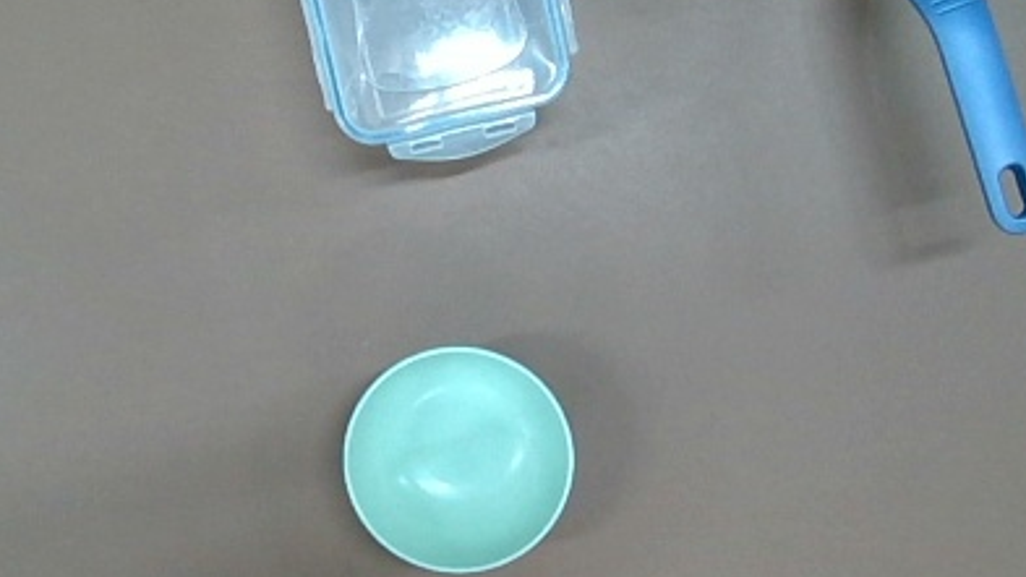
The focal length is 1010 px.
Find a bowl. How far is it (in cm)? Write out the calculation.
Pixel: (460, 442)
Endpoints: (343, 460), (573, 460)
Size in the image = 573 − 343 = 230 px
Physical size ≈ 13.9 cm
Distance = focal length × physical size ÷ size in the image = 1010 × 13.9 ÷ 230 = 61.0 cm
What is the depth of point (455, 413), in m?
0.630
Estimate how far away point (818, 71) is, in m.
0.608
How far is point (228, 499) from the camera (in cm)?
64.4
